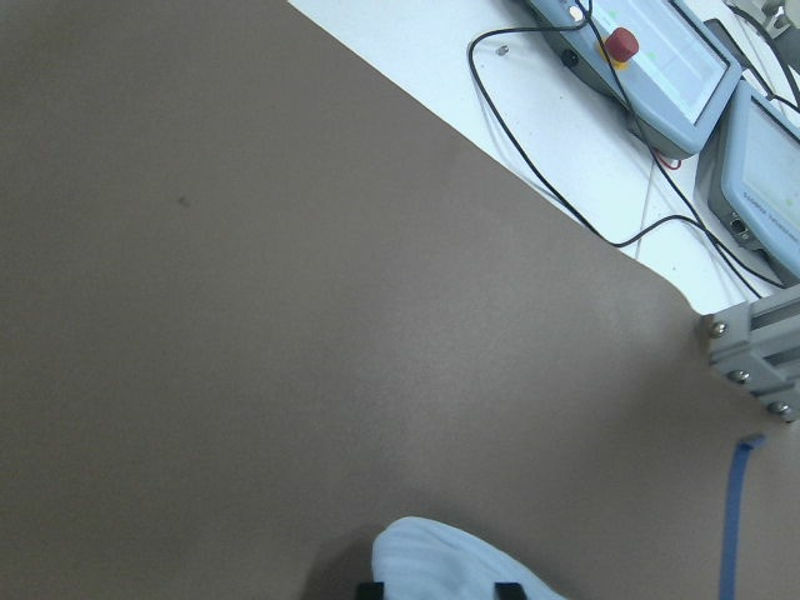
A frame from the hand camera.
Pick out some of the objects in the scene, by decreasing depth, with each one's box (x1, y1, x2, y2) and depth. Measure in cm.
1. blue tape strip: [720, 434, 766, 600]; 28.7 cm
2. metal bracket: [706, 285, 800, 422]; 28.5 cm
3. white cloth: [372, 518, 565, 600]; 17.8 cm

